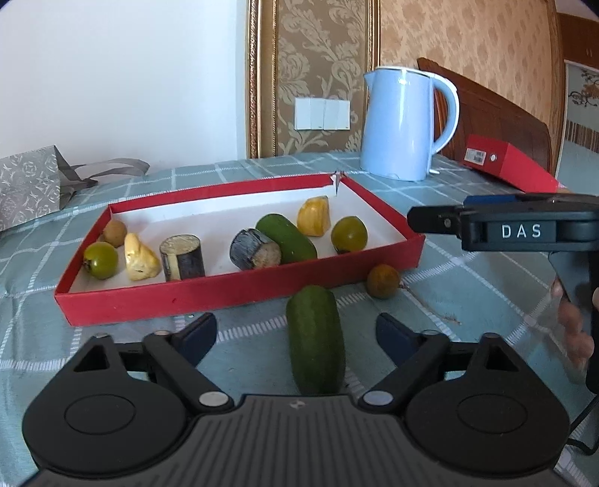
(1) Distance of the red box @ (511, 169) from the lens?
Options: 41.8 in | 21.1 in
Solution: 21.1 in
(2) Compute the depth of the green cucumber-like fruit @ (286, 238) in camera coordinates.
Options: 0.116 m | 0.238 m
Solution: 0.238 m
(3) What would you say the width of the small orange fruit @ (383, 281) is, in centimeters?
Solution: 2.8 cm
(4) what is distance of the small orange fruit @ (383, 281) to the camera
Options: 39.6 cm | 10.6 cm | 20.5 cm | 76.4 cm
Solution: 20.5 cm
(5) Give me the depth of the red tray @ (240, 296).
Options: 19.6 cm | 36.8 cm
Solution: 19.6 cm
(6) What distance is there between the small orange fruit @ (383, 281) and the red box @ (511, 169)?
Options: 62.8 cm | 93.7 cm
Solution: 62.8 cm
